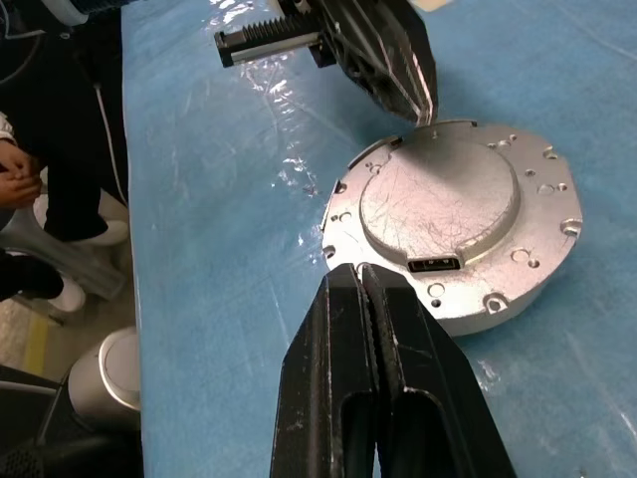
distance camera the lid @ [443, 203]
[a] 137 millimeters [b] 219 millimeters
a

Which one is less deep in the scene, the point at [315, 180] or the point at [526, 412]?
[a] the point at [315, 180] [b] the point at [526, 412]
b

how far apart the lid @ [443, 203] and the motor housing @ [503, 307]
[a] 40 millimeters [b] 26 millimeters
a

For this image, determine the depth of the motor housing @ [503, 307].
[a] 119 millimeters [b] 229 millimeters
a

From where this photo was taken, how far away is the point at [263, 328]?
[a] 349 millimeters [b] 110 millimeters [c] 195 millimeters [d] 61 millimeters
c

310 millimeters: is the point at [163, 31] farther than that from the camera?
[a] No [b] Yes
b

Compute the depth of the point at [566, 289] in camera coordinates.
[a] 154 millimeters [b] 251 millimeters
a

